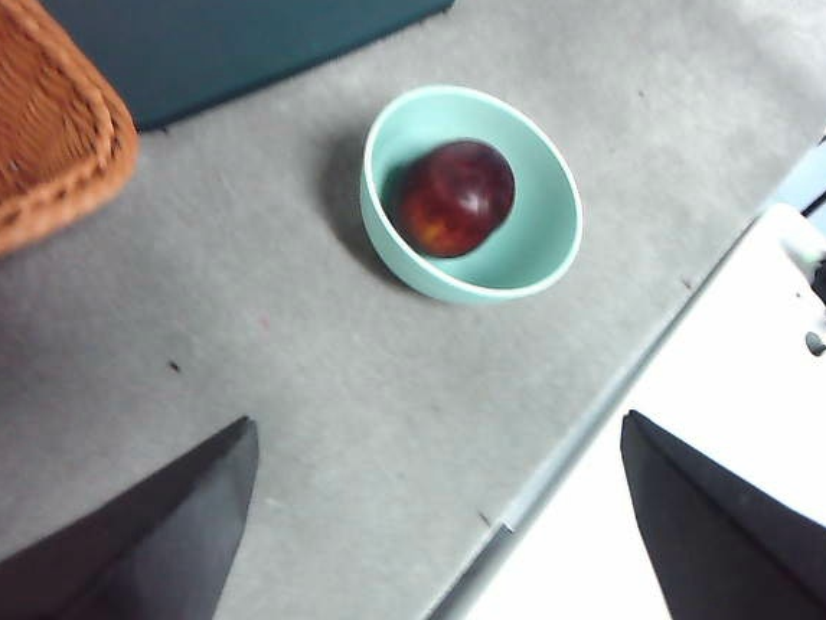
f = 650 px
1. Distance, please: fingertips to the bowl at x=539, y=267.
Approximately 8.9 inches.
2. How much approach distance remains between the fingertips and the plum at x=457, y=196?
8.3 inches or so.
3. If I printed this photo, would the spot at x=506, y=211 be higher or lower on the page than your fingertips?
In the photo, the spot at x=506, y=211 appears higher than the fingertips.
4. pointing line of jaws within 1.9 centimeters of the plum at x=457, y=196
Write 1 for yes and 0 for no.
1
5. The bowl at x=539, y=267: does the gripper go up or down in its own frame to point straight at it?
The gripper should go down.
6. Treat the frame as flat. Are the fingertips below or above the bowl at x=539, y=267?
The fingertips appear below the bowl at x=539, y=267 in the frame.
